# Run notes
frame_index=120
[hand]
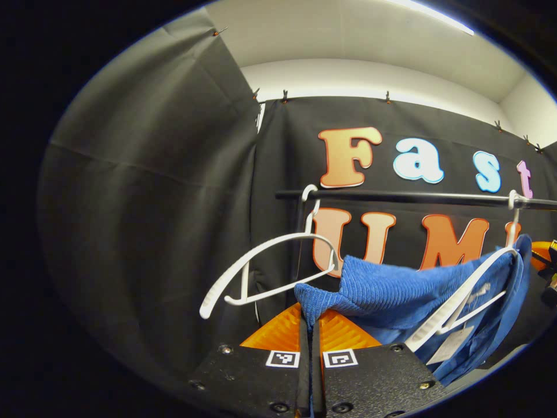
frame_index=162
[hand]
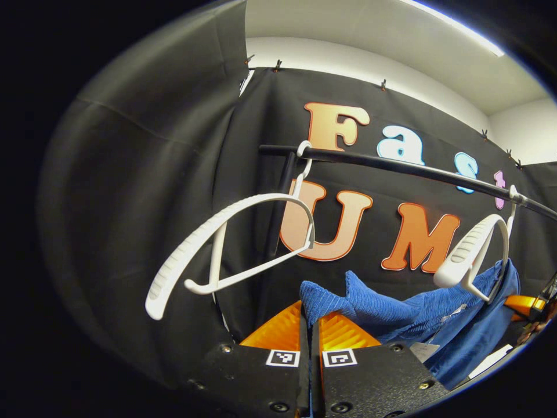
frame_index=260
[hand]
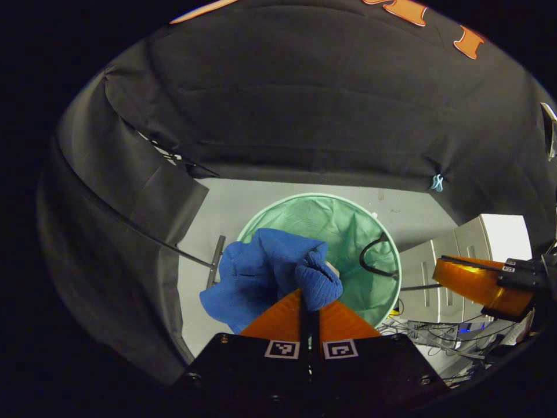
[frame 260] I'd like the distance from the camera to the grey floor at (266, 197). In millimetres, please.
1003 mm.
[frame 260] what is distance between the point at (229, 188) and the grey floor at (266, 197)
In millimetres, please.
231 mm.
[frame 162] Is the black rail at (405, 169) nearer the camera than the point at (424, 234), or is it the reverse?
The black rail at (405, 169).
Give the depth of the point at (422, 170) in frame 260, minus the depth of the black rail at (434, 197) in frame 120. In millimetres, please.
619 mm.
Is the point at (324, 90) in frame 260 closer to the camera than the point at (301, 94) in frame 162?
Yes.
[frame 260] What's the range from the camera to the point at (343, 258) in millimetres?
578 mm.
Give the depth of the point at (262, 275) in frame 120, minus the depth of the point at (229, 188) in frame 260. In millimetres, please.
-227 mm.
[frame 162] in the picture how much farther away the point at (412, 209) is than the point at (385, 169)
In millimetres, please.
400 mm.
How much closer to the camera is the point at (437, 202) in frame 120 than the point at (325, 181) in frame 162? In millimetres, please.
483 mm.
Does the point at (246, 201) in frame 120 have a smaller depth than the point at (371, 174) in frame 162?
No.
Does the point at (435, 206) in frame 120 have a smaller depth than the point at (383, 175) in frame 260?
Yes.
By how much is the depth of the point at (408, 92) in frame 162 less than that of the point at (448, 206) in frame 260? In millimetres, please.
261 mm.
